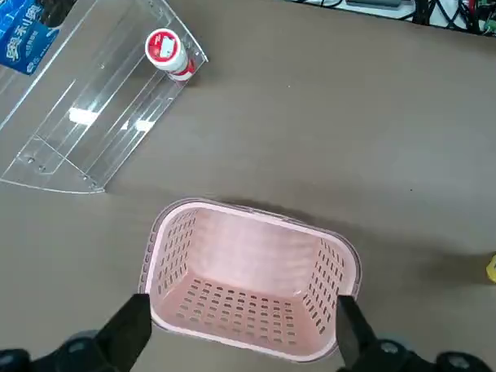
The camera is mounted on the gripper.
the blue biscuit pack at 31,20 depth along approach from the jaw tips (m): 0.206
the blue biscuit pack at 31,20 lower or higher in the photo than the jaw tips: higher
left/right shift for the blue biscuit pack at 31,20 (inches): 9.6 left
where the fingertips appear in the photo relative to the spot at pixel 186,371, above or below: above
